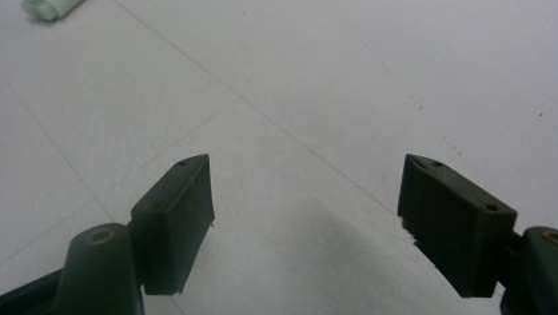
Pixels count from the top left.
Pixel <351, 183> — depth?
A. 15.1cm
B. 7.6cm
A. 15.1cm
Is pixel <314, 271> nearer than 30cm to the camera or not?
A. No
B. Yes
B. Yes
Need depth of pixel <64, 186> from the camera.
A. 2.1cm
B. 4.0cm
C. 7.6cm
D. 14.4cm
D. 14.4cm
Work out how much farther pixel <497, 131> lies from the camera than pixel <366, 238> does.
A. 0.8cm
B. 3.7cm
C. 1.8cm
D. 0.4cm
B. 3.7cm
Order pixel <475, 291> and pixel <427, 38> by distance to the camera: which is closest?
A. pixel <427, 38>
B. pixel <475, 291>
B. pixel <475, 291>
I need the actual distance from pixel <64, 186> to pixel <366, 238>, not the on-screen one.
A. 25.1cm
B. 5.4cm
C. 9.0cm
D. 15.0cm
D. 15.0cm
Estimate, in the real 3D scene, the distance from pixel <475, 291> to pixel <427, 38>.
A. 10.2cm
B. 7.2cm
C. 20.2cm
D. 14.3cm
C. 20.2cm
